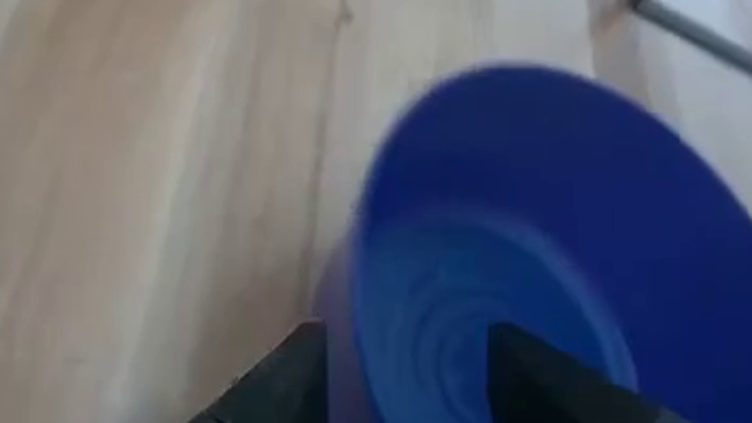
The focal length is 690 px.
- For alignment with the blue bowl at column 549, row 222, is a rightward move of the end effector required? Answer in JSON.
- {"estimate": true}
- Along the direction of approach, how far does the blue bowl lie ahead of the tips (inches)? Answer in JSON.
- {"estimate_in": 2.9}
